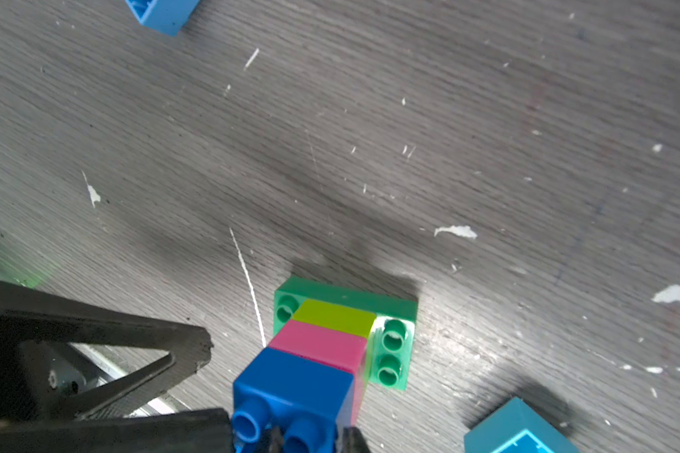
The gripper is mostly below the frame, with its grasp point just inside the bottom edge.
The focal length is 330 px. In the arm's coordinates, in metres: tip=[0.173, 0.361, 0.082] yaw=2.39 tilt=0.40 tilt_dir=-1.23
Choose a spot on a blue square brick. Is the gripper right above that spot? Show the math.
Blue square brick: at (294, 393)
Spot straight below the gripper: (320, 442)
Gap right in the picture ≈ -0.008 m
Gap up in the picture ≈ 0.012 m
Picture right, in the arm's axes = (cos(yaw), sin(yaw)) = (cos(2.39), sin(2.39)) = (-0.731, 0.683)
Picture up, in the arm's axes = (-sin(yaw), cos(yaw)) = (-0.683, -0.731)
Move = gap right × picture right + gap up × picture up = -0.008 × (-0.731, 0.683) + 0.012 × (-0.683, -0.731) = (-0.002, -0.014) m
Target = tip + move = (0.173, 0.361) + (-0.002, -0.014) = (0.171, 0.347) m
Length of the move = √((-0.002)² + (-0.014)²) = 0.014 m
Lined up (within 0.02 m)? 0.014 < 0.02, so yes
